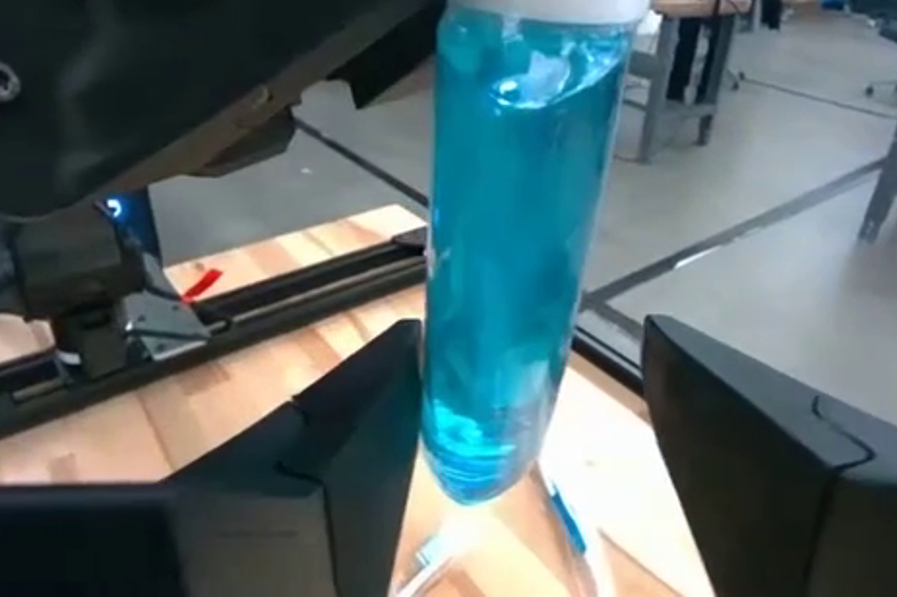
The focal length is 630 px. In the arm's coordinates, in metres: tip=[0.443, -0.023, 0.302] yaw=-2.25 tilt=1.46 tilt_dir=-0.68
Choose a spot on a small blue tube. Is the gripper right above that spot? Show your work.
Small blue tube: pixel (498, 268)
Spot straight below the gripper: below the picture
Offset right in the picture ≈ -0.008 m
Offset up in the picture ≈ -0.026 m (measured parallel to the ground, though from here the point appears above the landing spot)
Picture right, in the arm's axes = (cos(yaw), sin(yaw)) = (cos(-2.25), sin(-2.25)) = (-0.628, -0.778)
Picture up, in the arm's axes = (-sin(yaw), cos(yaw)) = (0.778, -0.628)
Move = offset right · picture right + offset up · picture up = -0.008 · (-0.628, -0.778) + (-0.026) · (0.778, -0.628) = (-0.015, 0.023) m
Goal = tip + move = (0.443, -0.023) + (-0.015, 0.023) = (0.428, 0.000) m
Distance to move = √((-0.015)² + 0.023²) = 0.027 m
Lined up (within 0.02 m)? 0.027 ≥ 0.02, so no
